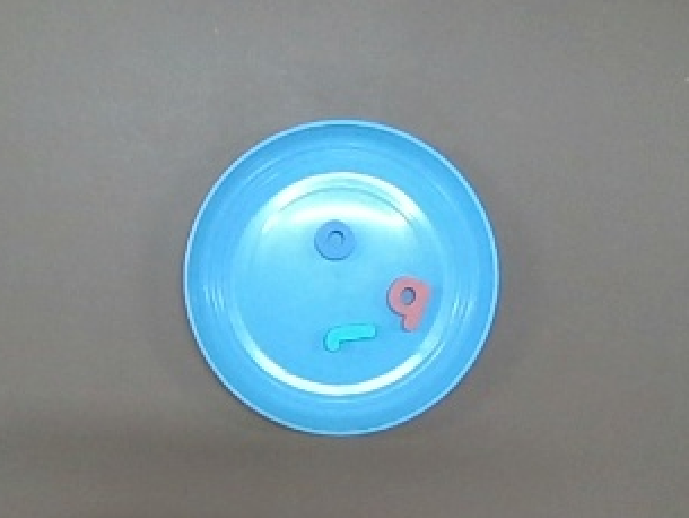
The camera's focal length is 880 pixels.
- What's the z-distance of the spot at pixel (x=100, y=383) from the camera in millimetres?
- 564 mm.
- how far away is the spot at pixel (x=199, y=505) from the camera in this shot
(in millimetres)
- 572 mm.
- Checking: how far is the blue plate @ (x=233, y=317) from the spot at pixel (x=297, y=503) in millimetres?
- 133 mm.
